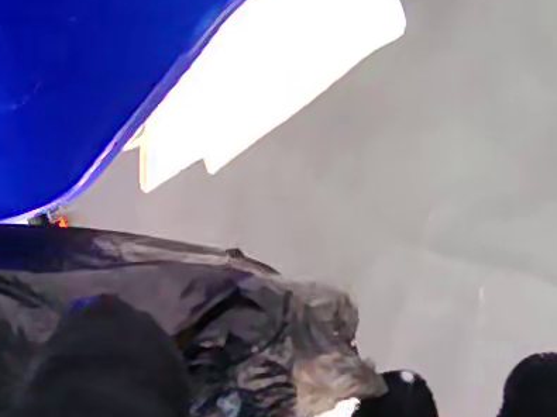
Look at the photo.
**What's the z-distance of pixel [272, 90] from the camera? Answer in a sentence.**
Pixel [272, 90] sits about 822 millimetres away.

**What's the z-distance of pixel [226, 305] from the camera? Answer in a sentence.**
Pixel [226, 305] sits about 128 millimetres away.

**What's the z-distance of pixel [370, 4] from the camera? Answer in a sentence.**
Pixel [370, 4] sits about 708 millimetres away.

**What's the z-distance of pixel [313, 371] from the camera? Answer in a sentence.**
Pixel [313, 371] sits about 129 millimetres away.

